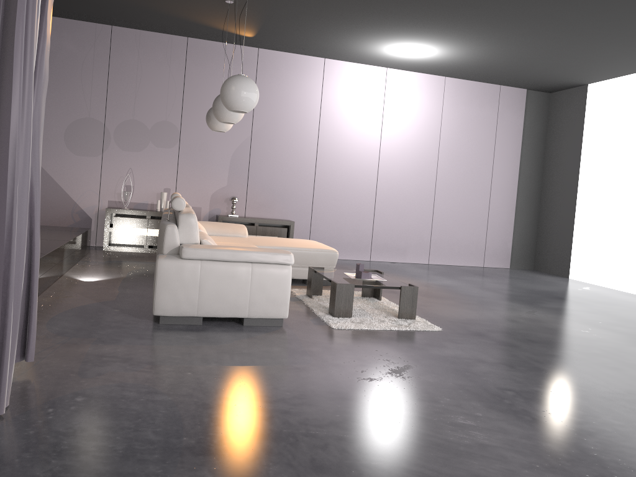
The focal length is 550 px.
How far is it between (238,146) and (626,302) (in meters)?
5.42

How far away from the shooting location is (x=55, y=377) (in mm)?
2578

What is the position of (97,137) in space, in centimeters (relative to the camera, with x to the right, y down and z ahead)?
(-299, -100, 745)

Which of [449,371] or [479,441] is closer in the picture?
[479,441]

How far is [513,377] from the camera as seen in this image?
10.4ft

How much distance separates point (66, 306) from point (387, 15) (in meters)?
4.38

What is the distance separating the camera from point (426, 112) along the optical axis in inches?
342

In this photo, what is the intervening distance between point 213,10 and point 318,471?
5698mm

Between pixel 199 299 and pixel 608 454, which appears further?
pixel 199 299

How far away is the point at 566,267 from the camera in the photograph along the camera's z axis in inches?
339

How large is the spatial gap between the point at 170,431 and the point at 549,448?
5.03ft

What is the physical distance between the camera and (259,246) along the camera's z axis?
5.66 meters

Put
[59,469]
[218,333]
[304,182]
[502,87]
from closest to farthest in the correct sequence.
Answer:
[59,469], [218,333], [304,182], [502,87]

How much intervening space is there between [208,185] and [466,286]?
3.79 meters

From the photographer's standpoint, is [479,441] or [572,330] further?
[572,330]

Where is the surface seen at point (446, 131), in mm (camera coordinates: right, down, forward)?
(2050, -1278, 8791)

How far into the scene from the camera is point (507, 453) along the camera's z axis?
2185mm

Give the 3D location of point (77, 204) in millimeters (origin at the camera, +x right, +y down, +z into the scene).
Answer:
(-3240, -98, 7425)

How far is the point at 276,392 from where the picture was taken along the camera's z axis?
8.65 ft

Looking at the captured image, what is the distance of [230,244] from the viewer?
5.39 meters

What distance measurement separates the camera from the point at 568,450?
2.26 m

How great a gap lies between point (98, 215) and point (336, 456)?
632 cm

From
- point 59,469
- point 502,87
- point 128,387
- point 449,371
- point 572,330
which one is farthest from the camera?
point 502,87
